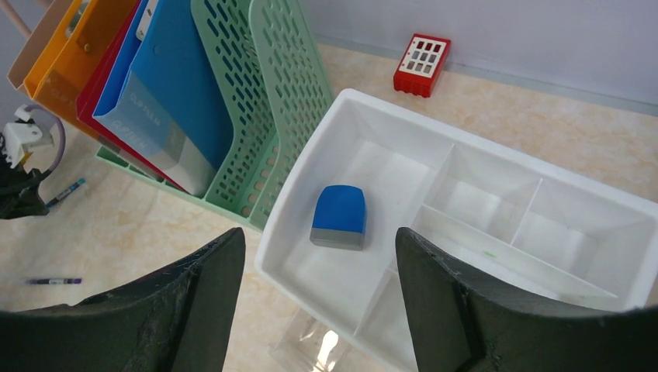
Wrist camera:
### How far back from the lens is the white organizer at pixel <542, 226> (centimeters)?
26.2 cm

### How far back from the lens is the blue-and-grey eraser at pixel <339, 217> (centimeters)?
28.1 cm

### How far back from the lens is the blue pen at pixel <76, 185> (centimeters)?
66.0 cm

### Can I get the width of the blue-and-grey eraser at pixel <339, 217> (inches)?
1.7 in

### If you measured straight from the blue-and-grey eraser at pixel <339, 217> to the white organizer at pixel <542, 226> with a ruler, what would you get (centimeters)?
16.1 cm

